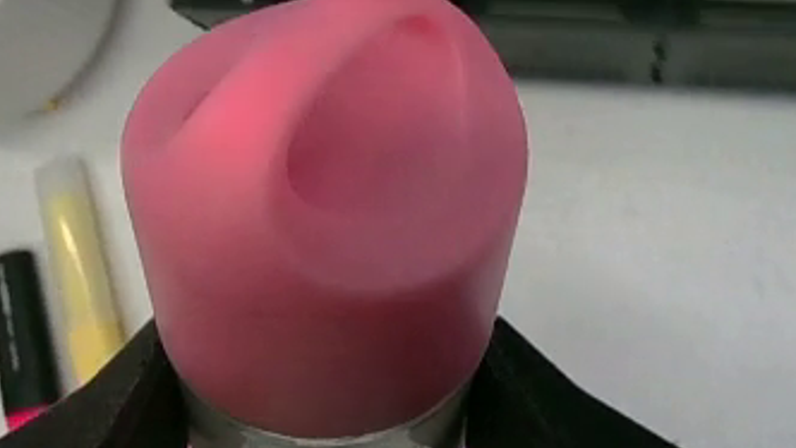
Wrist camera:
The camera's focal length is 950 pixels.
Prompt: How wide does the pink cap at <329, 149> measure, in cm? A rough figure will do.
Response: It's about 4 cm across.

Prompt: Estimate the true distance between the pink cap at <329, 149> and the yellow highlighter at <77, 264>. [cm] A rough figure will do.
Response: Estimated: 34 cm.

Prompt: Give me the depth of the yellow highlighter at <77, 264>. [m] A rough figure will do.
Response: 0.41 m from the camera.

